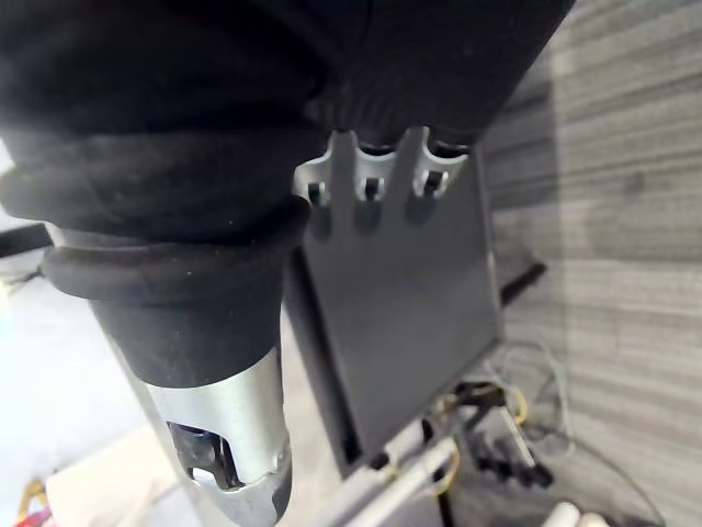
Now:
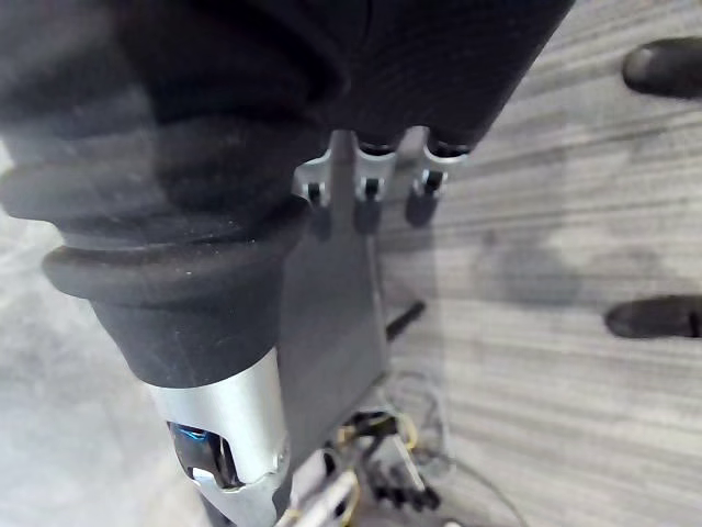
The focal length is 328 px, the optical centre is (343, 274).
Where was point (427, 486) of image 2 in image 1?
[538, 463]
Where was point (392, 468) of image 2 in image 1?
[497, 440]
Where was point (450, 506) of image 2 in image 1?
[565, 486]
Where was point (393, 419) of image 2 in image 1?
[500, 391]
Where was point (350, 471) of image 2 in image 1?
[450, 439]
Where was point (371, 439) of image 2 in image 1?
[474, 410]
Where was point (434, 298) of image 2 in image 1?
[558, 258]
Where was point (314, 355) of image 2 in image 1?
[429, 311]
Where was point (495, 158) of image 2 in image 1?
[645, 85]
